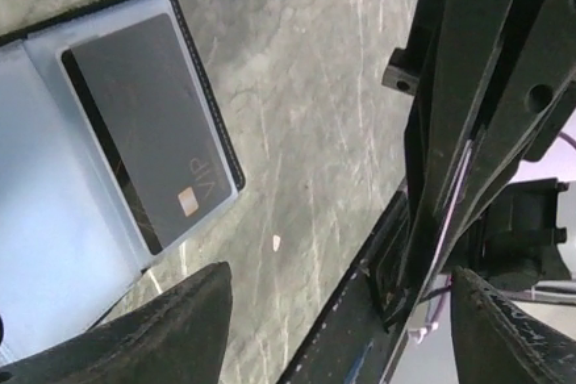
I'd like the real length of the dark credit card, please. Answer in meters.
0.084
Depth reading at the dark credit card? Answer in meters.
0.216
